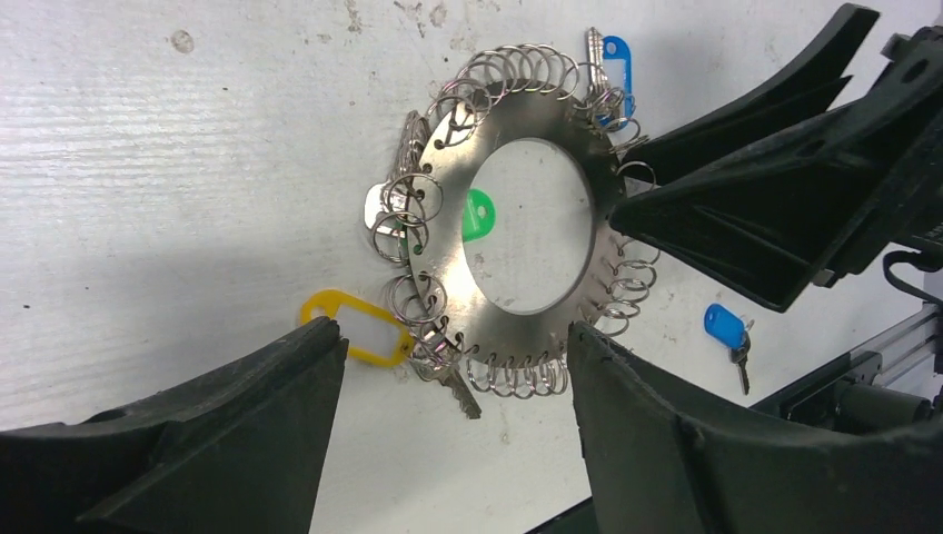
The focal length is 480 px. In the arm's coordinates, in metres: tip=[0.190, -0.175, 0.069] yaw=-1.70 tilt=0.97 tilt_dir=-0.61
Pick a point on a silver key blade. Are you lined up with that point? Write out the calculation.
Silver key blade: at (449, 381)
Spot straight below the gripper: (376, 305)
Offset right in the picture ≈ 0.036 m
Offset up in the picture ≈ -0.038 m
Picture right, in the arm's axes = (cos(yaw), sin(yaw)) = (cos(-1.70), sin(-1.70)) = (-0.129, -0.992)
Picture up, in the arm's axes = (-sin(yaw), cos(yaw)) = (0.992, -0.129)
Move = offset right * picture right + offset up * picture up = 0.036 * (-0.129, -0.992) + (-0.038) * (0.992, -0.129) = (-0.042, -0.031) m
Goal = tip + move = (0.190, -0.175) + (-0.042, -0.031) = (0.148, -0.206) m
Distance to move = sqrt((-0.042)^2 + (-0.031)^2) = 0.052 m
Lined up (within 0.02 m)? 0.052 >= 0.02, so no
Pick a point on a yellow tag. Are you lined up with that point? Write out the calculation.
Yellow tag: at (378, 334)
Spot straight below the gripper: (376, 305)
Offset right in the picture ≈ 0.002 m
Offset up in the picture ≈ -0.012 m
Picture right, in the arm's axes = (cos(yaw), sin(yaw)) = (cos(-1.70), sin(-1.70)) = (-0.129, -0.992)
Picture up, in the arm's axes = (-sin(yaw), cos(yaw)) = (0.992, -0.129)
Move = offset right * picture right + offset up * picture up = 0.002 * (-0.129, -0.992) + (-0.012) * (0.992, -0.129) = (-0.012, 0.000) m
Goal = tip + move = (0.190, -0.175) + (-0.012, 0.000) = (0.178, -0.175) m
Distance to move = sqrt((-0.012)^2 + 0.000^2) = 0.012 m
Lined up (within 0.02 m)? 0.012 < 0.02, so yes
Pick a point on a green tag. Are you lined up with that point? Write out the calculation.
Green tag: at (479, 206)
Spot straight below the gripper: (376, 305)
Offset right in the picture ≈ 0.050 m
Offset up in the picture ≈ 0.043 m
Picture right, in the arm's axes = (cos(yaw), sin(yaw)) = (cos(-1.70), sin(-1.70)) = (-0.129, -0.992)
Picture up, in the arm's axes = (-sin(yaw), cos(yaw)) = (0.992, -0.129)
Move = offset right * picture right + offset up * picture up = 0.050 * (-0.129, -0.992) + 0.043 * (0.992, -0.129) = (0.036, -0.055) m
Goal = tip + move = (0.190, -0.175) + (0.036, -0.055) = (0.226, -0.230) m
Distance to move = sqrt(0.036^2 + (-0.055)^2) = 0.066 m
Lined up (within 0.02 m)? 0.066 >= 0.02, so no
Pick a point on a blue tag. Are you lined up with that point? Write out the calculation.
Blue tag: at (725, 327)
Spot straight below the gripper: (376, 305)
Offset right in the picture ≈ 0.258 m
Offset up in the picture ≈ -0.033 m
Picture right, in the arm's axes = (cos(yaw), sin(yaw)) = (cos(-1.70), sin(-1.70)) = (-0.129, -0.992)
Picture up, in the arm's axes = (-sin(yaw), cos(yaw)) = (0.992, -0.129)
Move = offset right * picture right + offset up * picture up = 0.258 * (-0.129, -0.992) + (-0.033) * (0.992, -0.129) = (-0.066, -0.252) m
Goal = tip + move = (0.190, -0.175) + (-0.066, -0.252) = (0.124, -0.427) m
Distance to move = sqrt((-0.066)^2 + (-0.252)^2) = 0.260 m
Lined up (within 0.02 m)? 0.260 >= 0.02, so no
